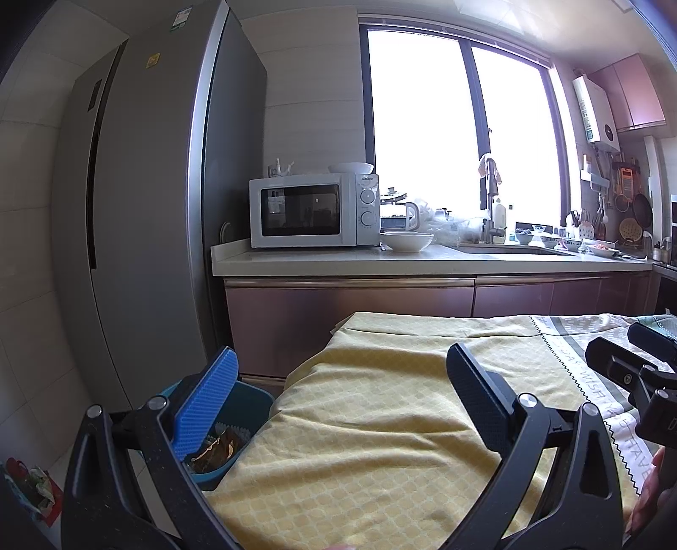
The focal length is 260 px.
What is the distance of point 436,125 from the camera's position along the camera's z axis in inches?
47.65

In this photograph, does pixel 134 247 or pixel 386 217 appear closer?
pixel 134 247

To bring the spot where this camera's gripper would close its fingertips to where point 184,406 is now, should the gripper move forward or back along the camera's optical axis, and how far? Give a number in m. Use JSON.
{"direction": "back", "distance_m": 0.067}

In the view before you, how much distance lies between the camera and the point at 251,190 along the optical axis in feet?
2.779

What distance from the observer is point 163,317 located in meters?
0.635

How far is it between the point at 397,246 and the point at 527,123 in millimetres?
1415

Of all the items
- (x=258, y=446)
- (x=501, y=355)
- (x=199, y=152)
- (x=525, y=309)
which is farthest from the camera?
(x=525, y=309)

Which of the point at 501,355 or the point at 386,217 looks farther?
the point at 386,217

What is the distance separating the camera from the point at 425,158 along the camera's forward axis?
1.252 meters

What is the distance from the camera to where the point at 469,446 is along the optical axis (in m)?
0.170

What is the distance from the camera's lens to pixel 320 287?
68.9 cm

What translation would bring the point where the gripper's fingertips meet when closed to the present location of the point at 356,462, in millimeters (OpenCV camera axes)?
(13, 121, 41)

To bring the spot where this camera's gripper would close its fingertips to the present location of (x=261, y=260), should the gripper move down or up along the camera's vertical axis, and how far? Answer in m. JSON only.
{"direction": "up", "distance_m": 0.068}

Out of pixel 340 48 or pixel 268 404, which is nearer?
pixel 268 404

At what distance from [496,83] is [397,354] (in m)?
1.813

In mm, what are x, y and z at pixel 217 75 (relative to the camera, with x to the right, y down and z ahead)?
(-395, -631, 583)

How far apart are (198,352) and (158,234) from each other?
1.169ft

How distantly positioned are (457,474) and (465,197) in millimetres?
1403

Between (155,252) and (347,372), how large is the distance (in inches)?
24.74

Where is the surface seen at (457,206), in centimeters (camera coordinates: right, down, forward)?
(62.4, -35.2, 125.7)

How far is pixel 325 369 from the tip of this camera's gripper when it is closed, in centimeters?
21.0

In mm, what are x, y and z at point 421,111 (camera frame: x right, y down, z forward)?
(450, -896, 1199)

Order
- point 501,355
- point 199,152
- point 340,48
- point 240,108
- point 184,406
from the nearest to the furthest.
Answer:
point 184,406
point 501,355
point 199,152
point 240,108
point 340,48

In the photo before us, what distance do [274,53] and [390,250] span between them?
126.7cm

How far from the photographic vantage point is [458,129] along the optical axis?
1.207m

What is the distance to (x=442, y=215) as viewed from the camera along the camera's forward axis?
3.859 ft

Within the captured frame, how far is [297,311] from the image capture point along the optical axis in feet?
2.320
